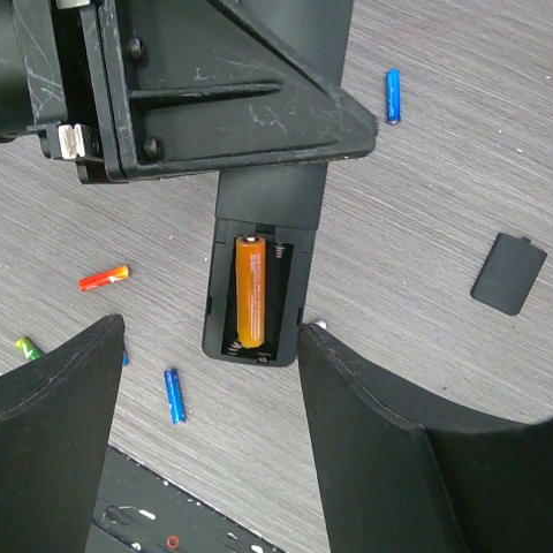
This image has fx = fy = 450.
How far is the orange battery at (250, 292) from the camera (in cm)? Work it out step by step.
Actual span ~ 4.1 cm
Edges: (250, 236), (250, 347)
Apparent span = 347 - 236 = 111 px
Distance = focal length * actual span / apparent span = 450 * 4.1 / 111 = 16.6 cm
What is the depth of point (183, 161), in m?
0.144
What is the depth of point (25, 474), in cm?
7.5
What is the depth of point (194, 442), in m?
0.364
